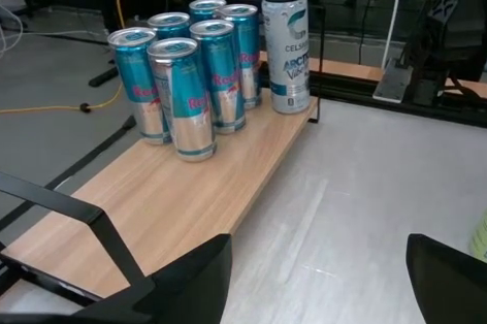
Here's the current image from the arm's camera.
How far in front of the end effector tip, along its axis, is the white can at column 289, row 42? 14.3 inches.
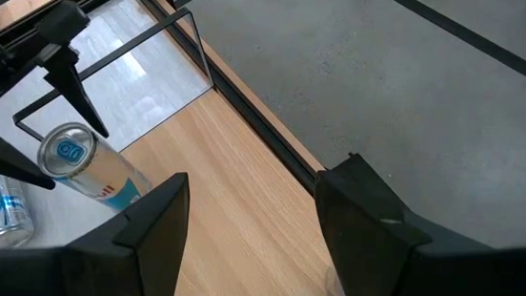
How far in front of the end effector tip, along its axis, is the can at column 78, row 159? 5.7 inches.
